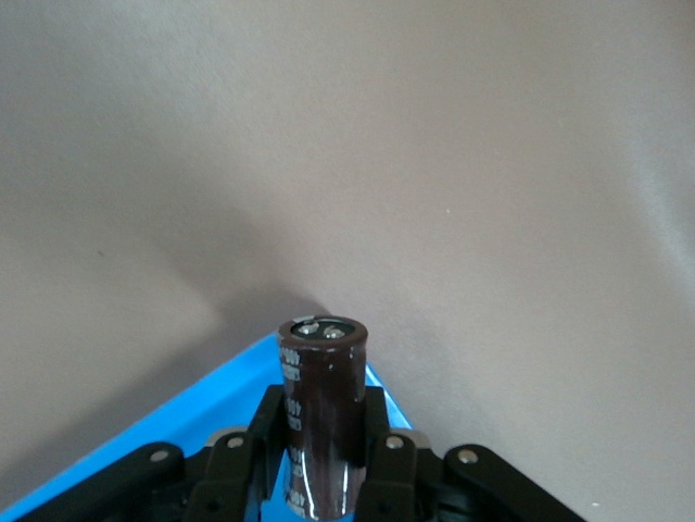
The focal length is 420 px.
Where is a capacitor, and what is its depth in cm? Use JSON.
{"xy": [323, 418], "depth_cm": 12.9}
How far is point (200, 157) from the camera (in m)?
0.225
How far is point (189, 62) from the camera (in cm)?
21.8
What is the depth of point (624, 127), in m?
0.256
